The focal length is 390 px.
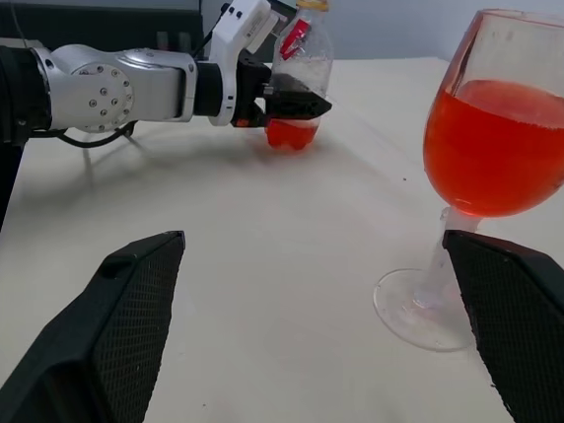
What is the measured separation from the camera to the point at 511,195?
0.180 meters

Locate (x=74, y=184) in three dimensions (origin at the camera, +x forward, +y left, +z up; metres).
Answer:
(0.335, 0.182, 0.023)

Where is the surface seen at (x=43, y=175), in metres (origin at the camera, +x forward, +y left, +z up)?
(0.344, 0.216, 0.033)

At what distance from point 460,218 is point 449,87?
75 millimetres

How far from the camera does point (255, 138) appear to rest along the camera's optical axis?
43.7cm

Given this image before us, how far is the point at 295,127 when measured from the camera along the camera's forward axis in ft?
1.356

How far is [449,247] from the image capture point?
0.105 m

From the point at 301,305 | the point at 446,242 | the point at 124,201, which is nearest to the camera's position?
the point at 446,242

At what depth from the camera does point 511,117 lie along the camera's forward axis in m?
0.163

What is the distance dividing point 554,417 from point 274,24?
0.375m

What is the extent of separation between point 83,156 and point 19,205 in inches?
3.41

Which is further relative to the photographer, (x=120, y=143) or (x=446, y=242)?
(x=120, y=143)

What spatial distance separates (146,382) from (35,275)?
0.733 ft

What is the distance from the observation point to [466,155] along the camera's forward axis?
17.9 cm

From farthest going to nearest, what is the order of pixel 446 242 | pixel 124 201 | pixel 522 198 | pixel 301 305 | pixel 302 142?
pixel 302 142
pixel 124 201
pixel 301 305
pixel 522 198
pixel 446 242

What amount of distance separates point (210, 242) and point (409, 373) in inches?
6.31

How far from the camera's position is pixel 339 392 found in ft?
0.667

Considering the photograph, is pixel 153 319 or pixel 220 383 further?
pixel 220 383

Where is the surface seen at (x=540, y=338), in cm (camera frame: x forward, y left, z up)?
(6.9, -4.6, -2.2)

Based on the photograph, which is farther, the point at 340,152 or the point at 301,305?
the point at 340,152

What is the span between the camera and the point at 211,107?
371 millimetres

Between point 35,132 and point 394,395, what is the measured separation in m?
0.312

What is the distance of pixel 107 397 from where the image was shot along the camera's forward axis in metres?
0.061
